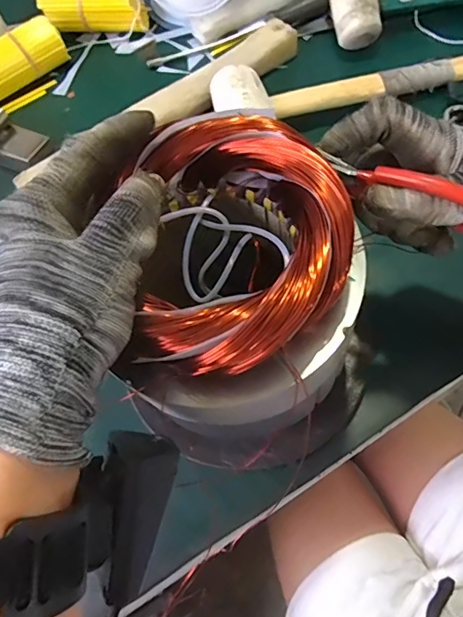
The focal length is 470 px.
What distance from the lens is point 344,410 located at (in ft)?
1.164

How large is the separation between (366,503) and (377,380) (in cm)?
23.9

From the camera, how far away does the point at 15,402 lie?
167mm

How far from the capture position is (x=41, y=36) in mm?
534

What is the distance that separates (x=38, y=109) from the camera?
1.742 feet

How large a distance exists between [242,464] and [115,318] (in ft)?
0.657

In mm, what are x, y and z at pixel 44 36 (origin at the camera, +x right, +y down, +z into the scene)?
(-210, -308, 534)

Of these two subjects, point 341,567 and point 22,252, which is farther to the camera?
point 341,567

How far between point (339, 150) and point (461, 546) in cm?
41.5

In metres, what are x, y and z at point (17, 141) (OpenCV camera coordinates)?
(-0.217, -0.171, 0.487)

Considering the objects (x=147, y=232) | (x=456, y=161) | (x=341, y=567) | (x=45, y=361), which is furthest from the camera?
(x=341, y=567)

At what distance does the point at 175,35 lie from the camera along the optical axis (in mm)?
560

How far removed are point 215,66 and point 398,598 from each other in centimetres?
54.8

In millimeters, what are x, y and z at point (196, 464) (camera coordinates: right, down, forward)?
(-25, 113, 347)

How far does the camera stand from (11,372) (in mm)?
170

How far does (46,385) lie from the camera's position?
6.73 inches

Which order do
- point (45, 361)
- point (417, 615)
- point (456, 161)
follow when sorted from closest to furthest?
1. point (45, 361)
2. point (456, 161)
3. point (417, 615)

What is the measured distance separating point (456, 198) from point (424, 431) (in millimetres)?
407

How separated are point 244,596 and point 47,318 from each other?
0.988 meters

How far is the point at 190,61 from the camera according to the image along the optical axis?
54.3 centimetres

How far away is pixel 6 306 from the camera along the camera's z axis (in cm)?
17.7

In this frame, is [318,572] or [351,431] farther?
[318,572]

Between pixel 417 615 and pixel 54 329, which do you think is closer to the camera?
pixel 54 329
